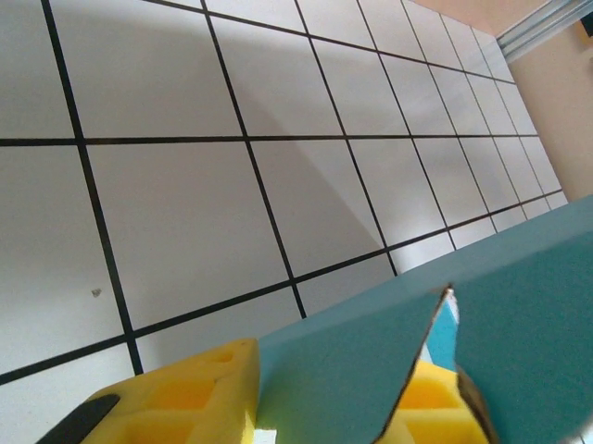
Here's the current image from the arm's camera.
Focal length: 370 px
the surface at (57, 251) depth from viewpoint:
16 centimeters
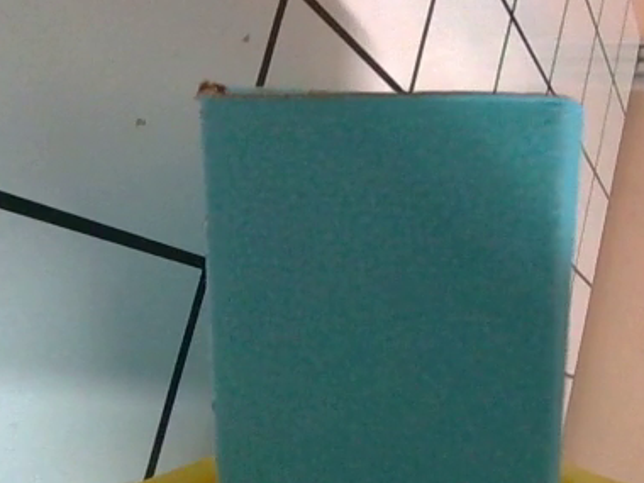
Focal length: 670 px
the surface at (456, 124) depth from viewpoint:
5 centimeters
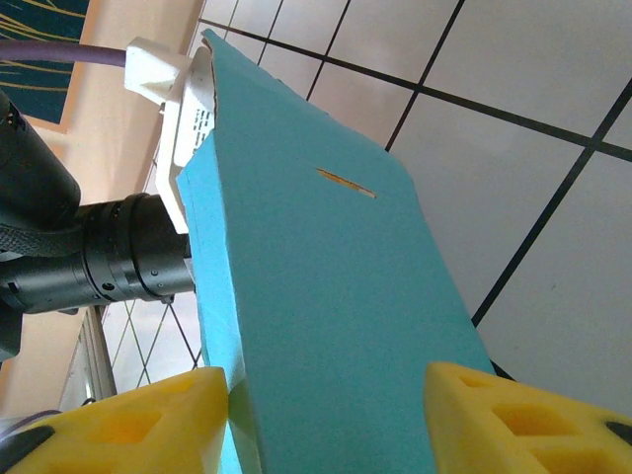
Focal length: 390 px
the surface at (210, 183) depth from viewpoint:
12 centimeters
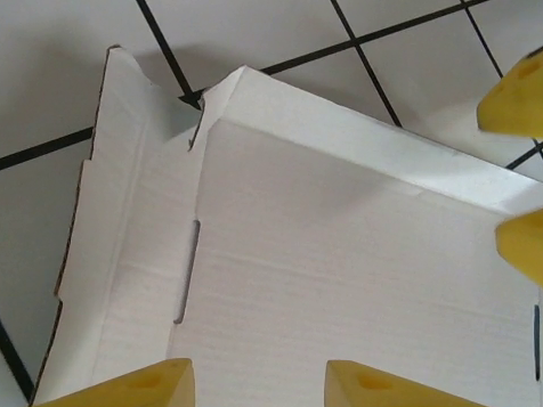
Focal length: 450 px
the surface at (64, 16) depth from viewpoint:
17 centimeters
